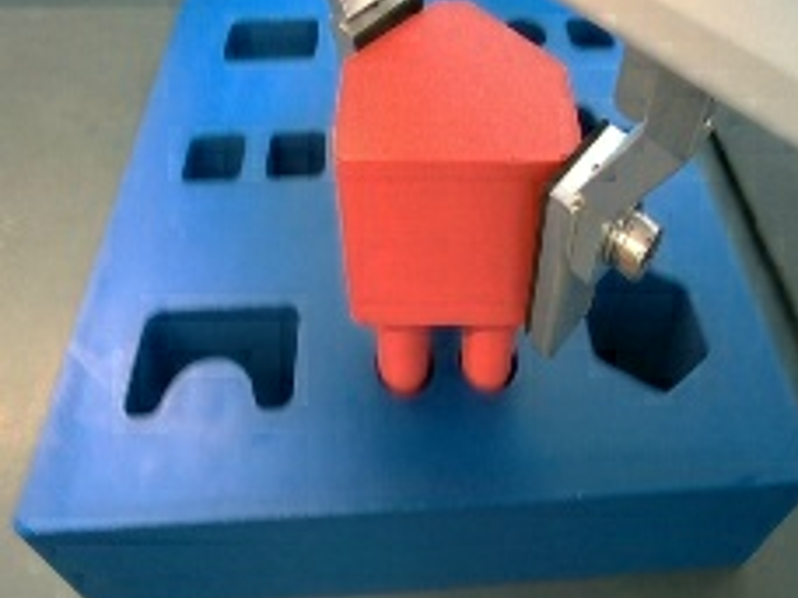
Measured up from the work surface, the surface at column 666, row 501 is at 4.5 cm.
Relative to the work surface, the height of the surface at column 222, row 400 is 5.0 cm.
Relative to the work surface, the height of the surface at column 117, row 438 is 5.0 cm.
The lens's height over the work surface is 18.8 cm.
